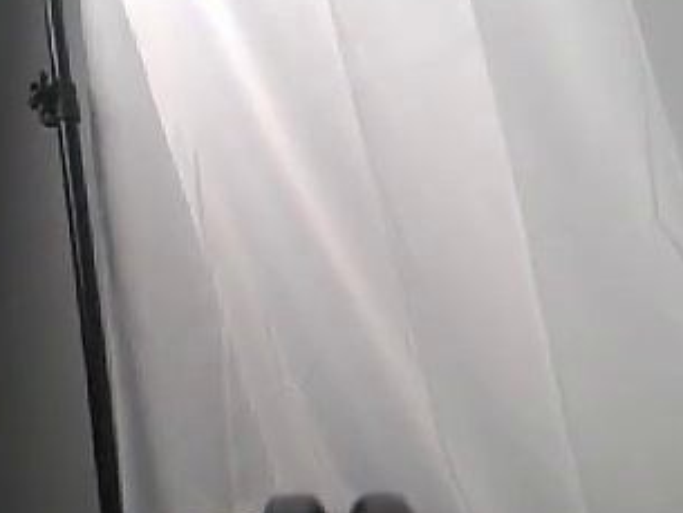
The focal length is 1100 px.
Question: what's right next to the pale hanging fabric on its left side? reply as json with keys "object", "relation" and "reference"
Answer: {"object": "dark pole", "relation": "next to", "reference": "pale hanging fabric"}

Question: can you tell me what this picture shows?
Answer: a tilted view of creased whitish fabric hanging like a backdrop, with a dark pole with a knob or clamp on the left and two dark gripper tips at the bottom edge.

Question: In three-dimensional space, how far apart are the white curtain at (556, 238) and the spot at (220, 343), in centimeters? Leave out the unit.
Answer: 32.2

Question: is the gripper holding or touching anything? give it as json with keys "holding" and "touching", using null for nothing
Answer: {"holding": null, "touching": null}

Question: what depth is the black stand pole at (88, 352) at
[centimeters] Leave out the unit.
Answer: 101.3

Question: Tell me how far into the scene the spot at (54, 247) sits, measured from the camera. [centimeters] Leave out the unit.
Answer: 119.7

Question: The spot at (133, 292) to the spot at (173, 460), how far, in centimeters? Leave out the unit.
Answer: 16.0

